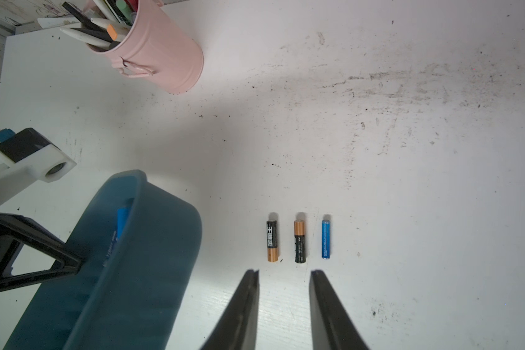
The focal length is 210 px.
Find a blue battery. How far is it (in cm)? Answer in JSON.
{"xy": [324, 222], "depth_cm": 26.1}
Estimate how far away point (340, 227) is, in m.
0.264
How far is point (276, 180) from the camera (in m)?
0.291
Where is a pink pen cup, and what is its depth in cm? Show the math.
Pixel: (159, 54)
Edge pixels: (129, 77), (175, 23)
Size in pixels = √((175 - 129)² + (77 - 23)²) = 71 px
Real size ≈ 9.2 cm
Depth = focal length × real size / size in pixels = 210 × 9.2 / 71 = 27.2 cm
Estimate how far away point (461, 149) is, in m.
0.240
